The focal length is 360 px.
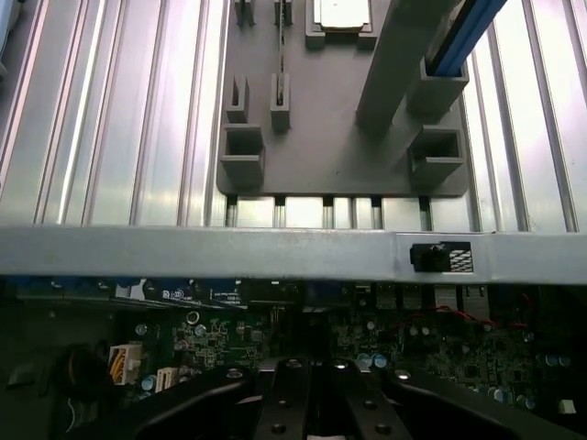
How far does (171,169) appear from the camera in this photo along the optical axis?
1.003 feet

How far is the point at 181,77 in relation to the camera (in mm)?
331

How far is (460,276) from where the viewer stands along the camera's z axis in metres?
0.113

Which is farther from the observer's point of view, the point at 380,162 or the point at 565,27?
the point at 565,27

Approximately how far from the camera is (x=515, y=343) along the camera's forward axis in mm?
248

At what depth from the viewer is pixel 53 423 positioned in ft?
0.617

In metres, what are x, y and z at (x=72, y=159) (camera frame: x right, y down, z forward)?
(-0.189, -0.056, 0.308)

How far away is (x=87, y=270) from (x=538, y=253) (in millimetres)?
143

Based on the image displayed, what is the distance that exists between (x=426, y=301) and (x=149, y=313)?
191 millimetres

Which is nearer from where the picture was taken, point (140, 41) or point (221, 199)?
point (221, 199)

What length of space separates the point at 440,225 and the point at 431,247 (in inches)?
7.61

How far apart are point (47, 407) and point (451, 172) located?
295 mm

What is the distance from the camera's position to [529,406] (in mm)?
235

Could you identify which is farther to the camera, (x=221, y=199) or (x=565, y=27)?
(x=565, y=27)

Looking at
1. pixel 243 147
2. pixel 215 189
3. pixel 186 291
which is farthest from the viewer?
pixel 215 189

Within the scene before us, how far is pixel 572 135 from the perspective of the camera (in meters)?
0.315

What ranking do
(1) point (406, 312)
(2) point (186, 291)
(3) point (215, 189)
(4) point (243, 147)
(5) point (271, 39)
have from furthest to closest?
(5) point (271, 39) → (3) point (215, 189) → (4) point (243, 147) → (1) point (406, 312) → (2) point (186, 291)

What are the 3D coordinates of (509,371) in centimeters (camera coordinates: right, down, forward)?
(14.7, 10.0, 24.3)

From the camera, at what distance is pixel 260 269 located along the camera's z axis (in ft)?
0.368

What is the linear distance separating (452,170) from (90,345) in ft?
0.897

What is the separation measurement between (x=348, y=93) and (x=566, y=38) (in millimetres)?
224

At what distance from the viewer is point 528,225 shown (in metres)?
0.290

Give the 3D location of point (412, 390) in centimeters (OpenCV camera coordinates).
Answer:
(3.2, 4.4, 9.5)
